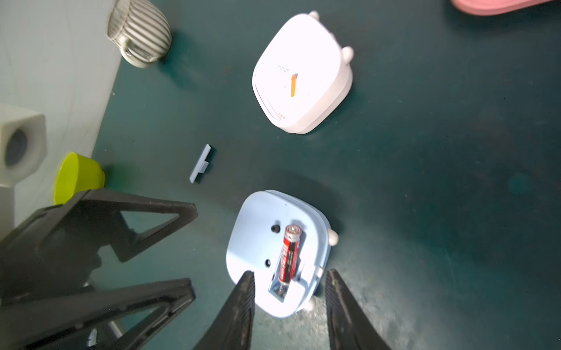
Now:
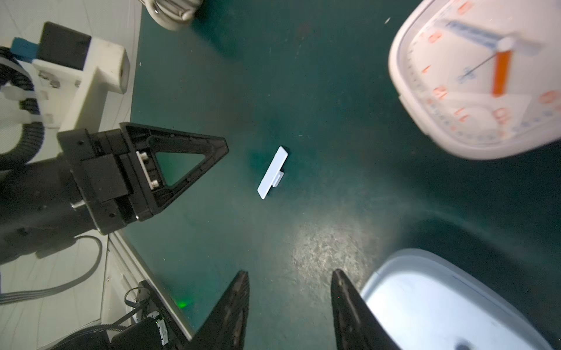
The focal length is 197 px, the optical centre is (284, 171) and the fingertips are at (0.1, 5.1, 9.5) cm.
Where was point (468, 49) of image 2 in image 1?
[283, 75]
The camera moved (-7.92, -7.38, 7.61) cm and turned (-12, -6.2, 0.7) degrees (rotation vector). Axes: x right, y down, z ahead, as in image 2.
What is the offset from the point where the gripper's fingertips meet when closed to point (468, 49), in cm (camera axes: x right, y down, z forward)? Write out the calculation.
In image 1: (283, 75)
Lens distortion: small
Without the rotation = (283, 75) rotated by (12, 6.2, -0.7) degrees = (304, 16)
Shift in x = 304 − 468 = -164 px
Pixels from centre = 304 − 284 = 20 px
Depth = (focal length × move right − pixels from centre × move ahead) / shift = (197 × (-7.92) − 20 × 7.61) / (-164) = (-1560.24 − 152.2) / (-164) = -1712.44 / (-164) = 10.4 cm
Right of the camera ≈ 9.8 cm
Down from the camera ≈ -6.0 cm
Offset = (right, down, depth) − fingertips = (9.8, -6.0, 10.4) − (0.1, 5.1, 9.5) = (9.7, -11.1, 0.9) cm
Between the fingers? no
